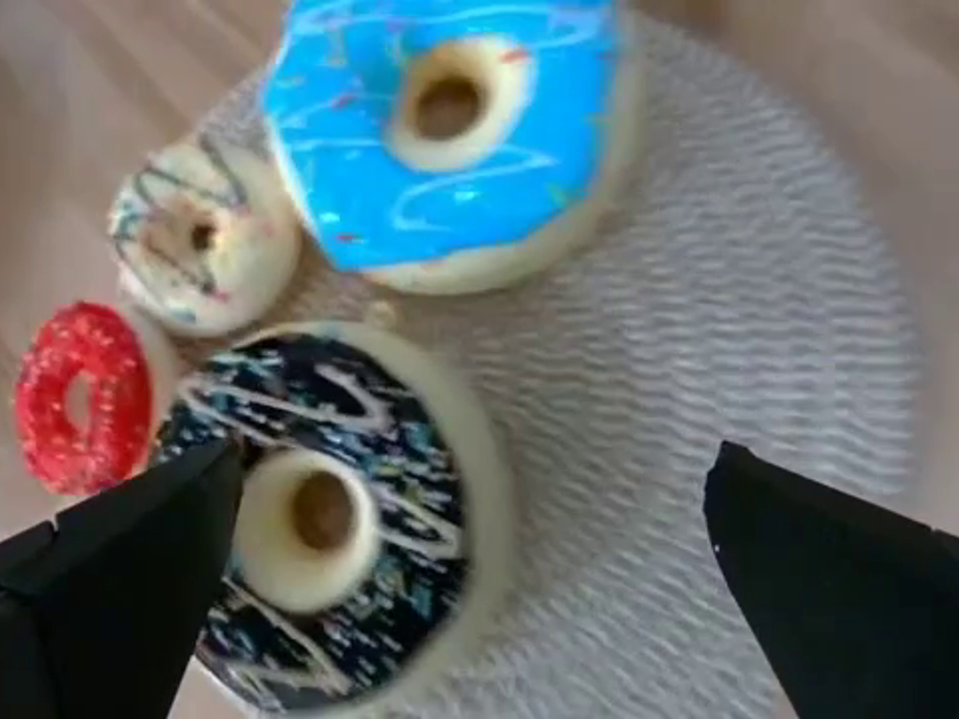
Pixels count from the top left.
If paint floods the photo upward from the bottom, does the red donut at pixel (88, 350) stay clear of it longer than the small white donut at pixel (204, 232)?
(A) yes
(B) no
B
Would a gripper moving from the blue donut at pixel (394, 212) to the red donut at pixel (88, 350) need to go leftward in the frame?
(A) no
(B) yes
B
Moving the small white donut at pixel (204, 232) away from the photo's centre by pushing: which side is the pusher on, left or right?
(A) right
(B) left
A
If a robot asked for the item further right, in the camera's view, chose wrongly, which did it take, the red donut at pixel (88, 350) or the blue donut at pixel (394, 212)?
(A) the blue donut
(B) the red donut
B
